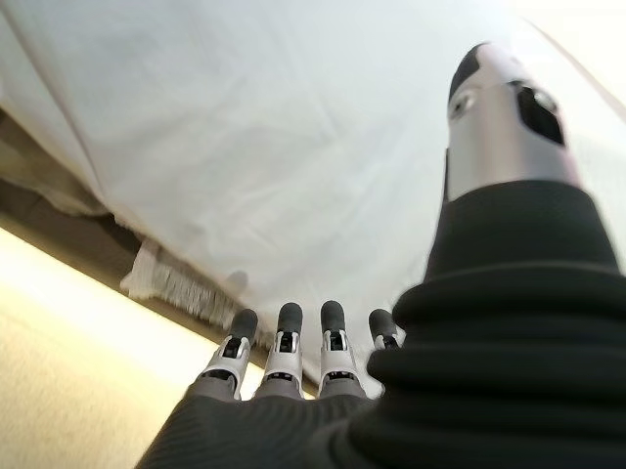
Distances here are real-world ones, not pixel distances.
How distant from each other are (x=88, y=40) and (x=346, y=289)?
25.2 cm

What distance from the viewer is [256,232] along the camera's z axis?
0.23 m

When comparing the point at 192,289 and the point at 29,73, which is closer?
the point at 29,73

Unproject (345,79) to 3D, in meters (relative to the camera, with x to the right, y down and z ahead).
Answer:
(0.030, -0.117, 0.220)

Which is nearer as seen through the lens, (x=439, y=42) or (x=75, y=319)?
(x=439, y=42)

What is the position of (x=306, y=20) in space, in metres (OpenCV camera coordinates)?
(0.001, -0.161, 0.221)

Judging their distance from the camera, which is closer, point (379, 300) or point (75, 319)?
point (379, 300)

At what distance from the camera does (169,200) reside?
22.8 centimetres

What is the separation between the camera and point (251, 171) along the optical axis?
215 millimetres

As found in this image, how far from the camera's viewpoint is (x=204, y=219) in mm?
236

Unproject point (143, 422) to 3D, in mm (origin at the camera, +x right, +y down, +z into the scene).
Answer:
(-212, 243, 390)

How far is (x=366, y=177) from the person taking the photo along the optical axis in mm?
226

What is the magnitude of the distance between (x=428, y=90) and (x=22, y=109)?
29.9 cm

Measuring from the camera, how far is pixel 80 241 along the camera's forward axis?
0.31m

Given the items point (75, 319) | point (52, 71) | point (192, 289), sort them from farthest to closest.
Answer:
point (75, 319)
point (192, 289)
point (52, 71)

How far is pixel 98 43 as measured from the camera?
19.9cm

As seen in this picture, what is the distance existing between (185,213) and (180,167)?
0.04 m

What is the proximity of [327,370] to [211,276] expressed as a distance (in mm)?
192

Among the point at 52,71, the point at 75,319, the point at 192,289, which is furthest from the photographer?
the point at 75,319

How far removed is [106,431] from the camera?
37.4 cm

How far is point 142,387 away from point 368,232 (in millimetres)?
387

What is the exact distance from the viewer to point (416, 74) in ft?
0.77

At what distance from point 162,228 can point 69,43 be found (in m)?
0.14
